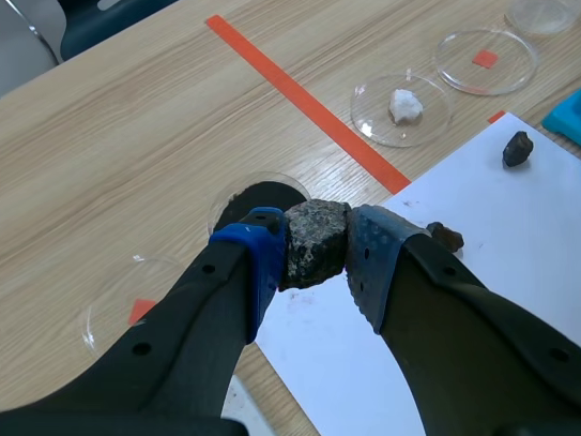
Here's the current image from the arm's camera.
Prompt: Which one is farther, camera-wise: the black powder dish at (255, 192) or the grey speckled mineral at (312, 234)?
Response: the black powder dish

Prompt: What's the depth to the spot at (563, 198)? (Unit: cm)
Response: about 32.7 cm

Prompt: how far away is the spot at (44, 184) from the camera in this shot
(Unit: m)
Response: about 0.390 m

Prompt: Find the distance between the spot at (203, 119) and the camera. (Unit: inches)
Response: about 16.2 in

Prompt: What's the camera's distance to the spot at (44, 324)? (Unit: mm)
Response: about 317 mm

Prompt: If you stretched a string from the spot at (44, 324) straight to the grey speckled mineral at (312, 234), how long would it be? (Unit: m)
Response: about 0.279 m

